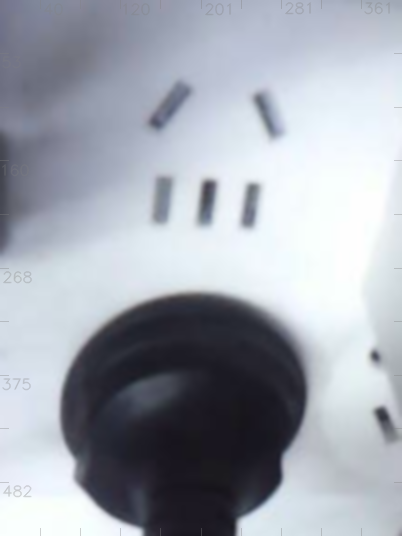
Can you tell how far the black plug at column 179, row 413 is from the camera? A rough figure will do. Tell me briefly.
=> 12 cm from the camera.
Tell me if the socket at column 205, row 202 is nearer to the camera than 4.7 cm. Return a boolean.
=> false
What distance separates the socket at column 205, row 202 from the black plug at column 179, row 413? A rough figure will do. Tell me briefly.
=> I get 3 cm.
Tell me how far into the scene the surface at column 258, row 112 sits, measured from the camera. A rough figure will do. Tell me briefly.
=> About 11 cm.
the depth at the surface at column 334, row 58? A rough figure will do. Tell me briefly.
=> It's 11 cm away.
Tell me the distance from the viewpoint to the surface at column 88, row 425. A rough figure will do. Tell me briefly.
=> Estimated at 12 cm.
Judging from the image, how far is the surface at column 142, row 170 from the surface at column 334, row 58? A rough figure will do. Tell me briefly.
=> Around 3 cm, point to point.
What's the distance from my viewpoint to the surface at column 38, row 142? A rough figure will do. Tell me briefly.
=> 11 cm.
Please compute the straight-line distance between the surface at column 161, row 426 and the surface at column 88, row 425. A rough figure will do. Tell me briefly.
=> It comes to 1 cm.
